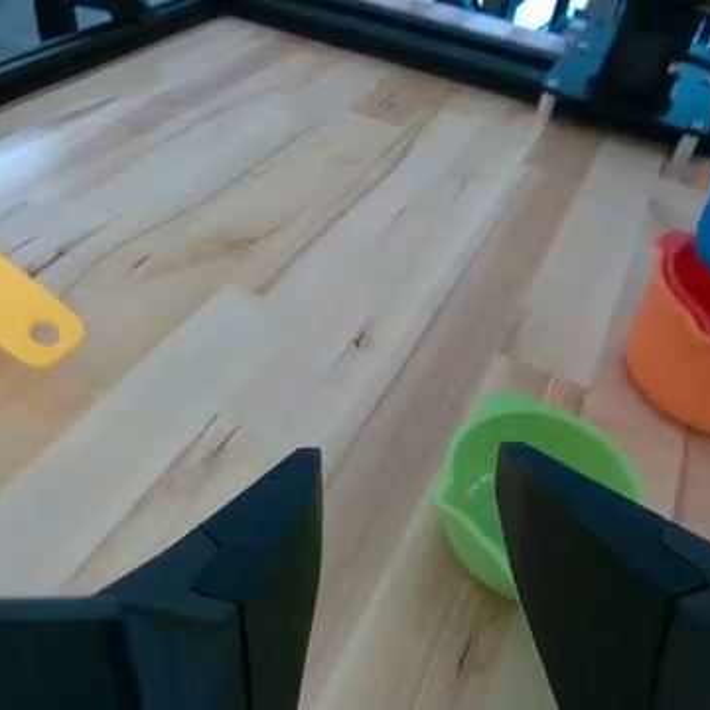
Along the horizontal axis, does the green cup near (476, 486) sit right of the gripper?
yes
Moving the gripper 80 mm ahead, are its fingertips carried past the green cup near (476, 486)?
no
